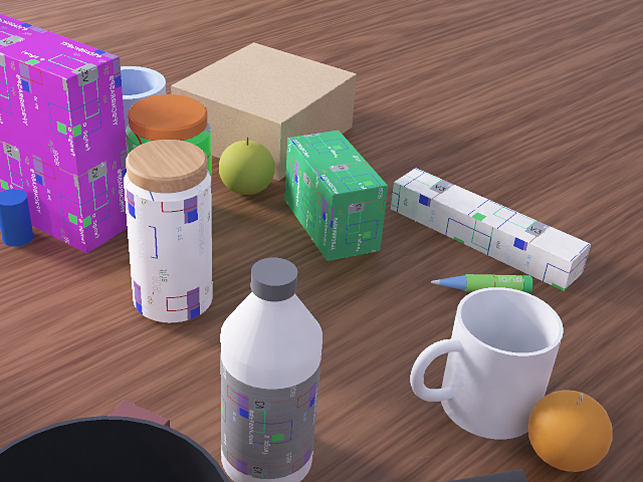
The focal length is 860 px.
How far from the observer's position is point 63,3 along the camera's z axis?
1.399 metres

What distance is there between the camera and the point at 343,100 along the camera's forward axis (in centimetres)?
105.5

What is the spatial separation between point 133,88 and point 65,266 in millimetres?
357

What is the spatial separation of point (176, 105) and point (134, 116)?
0.151 feet

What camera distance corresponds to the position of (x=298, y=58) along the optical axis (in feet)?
3.570

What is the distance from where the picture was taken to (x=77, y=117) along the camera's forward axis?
770 mm

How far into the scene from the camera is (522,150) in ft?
3.551

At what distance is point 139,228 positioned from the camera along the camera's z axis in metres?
0.714

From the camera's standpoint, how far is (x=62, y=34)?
4.246 feet

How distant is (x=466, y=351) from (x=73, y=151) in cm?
39.6

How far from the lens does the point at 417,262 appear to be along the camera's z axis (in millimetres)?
874

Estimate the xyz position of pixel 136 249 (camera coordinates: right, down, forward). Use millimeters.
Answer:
(-158, 7, 732)

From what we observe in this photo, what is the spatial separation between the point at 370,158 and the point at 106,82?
36.5cm

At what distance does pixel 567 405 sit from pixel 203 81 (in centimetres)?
58.1

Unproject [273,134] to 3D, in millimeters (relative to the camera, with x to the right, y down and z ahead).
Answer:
(-53, -119, 955)

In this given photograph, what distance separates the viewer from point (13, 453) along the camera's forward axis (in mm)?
531

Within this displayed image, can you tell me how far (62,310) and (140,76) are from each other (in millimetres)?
423

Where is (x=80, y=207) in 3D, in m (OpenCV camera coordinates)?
(-0.230, -0.032, 0.818)
